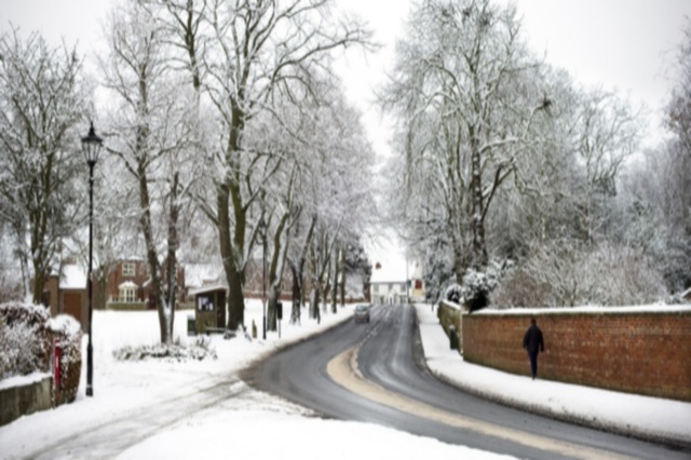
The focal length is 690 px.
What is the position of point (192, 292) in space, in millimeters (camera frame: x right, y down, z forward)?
(-8159, 3315, 36844)

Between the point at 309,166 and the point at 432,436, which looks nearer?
the point at 432,436

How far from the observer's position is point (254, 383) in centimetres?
1928

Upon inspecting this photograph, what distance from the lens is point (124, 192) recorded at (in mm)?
27703

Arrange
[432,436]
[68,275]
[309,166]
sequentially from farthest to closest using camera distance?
1. [68,275]
2. [309,166]
3. [432,436]

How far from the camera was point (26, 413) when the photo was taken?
13.5 meters

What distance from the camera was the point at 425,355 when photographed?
28.2 m

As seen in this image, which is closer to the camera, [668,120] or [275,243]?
[668,120]

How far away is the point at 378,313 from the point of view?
76188 millimetres

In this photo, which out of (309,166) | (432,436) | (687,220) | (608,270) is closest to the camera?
(432,436)

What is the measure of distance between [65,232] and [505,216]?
23.3m

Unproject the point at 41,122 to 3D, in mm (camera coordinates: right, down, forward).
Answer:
(-12032, -4253, 27312)

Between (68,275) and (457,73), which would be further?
(68,275)

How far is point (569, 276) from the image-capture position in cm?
2083

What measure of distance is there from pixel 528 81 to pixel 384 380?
51.2ft

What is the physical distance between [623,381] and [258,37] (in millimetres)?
23459

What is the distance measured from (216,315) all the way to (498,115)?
1756 cm

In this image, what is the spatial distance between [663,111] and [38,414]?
29.2 meters

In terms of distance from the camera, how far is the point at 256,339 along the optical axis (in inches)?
1326

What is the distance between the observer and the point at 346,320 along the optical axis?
199 ft

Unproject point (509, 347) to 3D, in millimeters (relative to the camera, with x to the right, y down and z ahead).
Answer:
(4920, 3523, 20750)

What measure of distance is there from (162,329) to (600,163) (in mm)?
29698

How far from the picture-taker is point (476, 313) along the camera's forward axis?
2383cm
